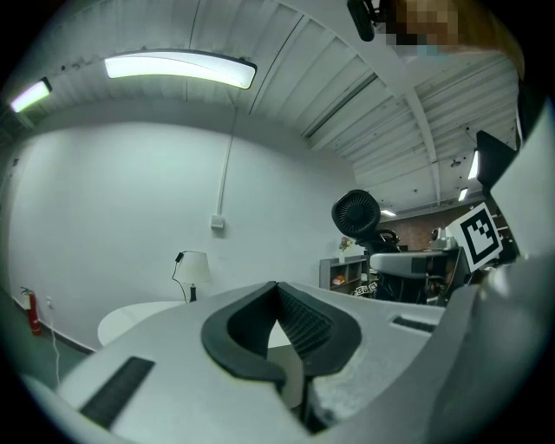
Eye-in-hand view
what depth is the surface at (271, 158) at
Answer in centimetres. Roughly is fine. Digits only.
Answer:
126
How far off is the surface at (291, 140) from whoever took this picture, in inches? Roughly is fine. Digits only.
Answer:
57
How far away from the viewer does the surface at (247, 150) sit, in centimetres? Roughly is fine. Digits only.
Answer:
114
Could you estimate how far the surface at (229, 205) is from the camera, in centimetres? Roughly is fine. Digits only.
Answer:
99
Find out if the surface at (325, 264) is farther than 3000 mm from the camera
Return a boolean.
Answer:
False
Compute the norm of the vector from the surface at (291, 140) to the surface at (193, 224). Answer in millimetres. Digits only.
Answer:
1415
